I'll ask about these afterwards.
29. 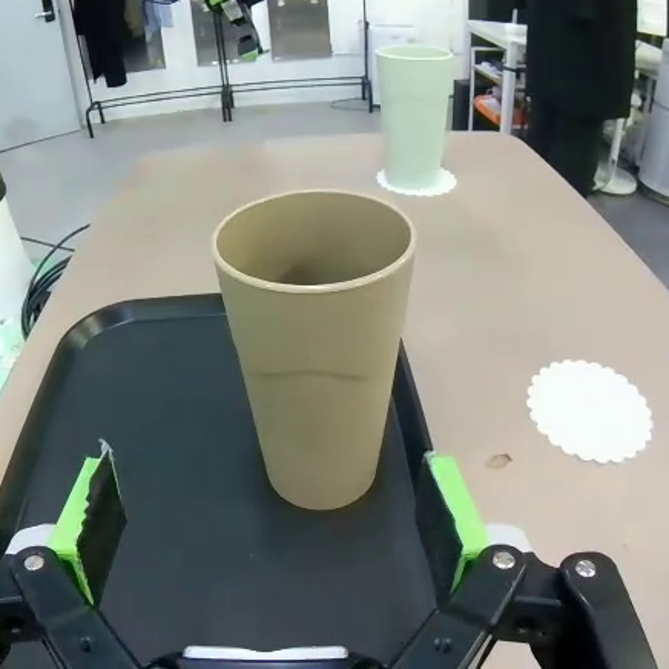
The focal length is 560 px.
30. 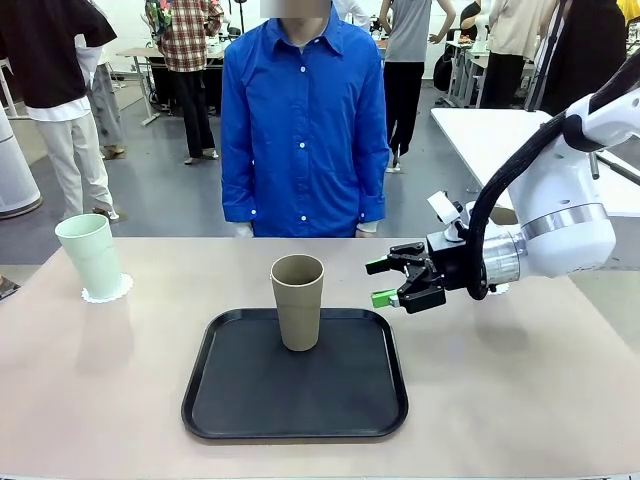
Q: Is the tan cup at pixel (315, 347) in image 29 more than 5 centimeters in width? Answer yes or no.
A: Yes.
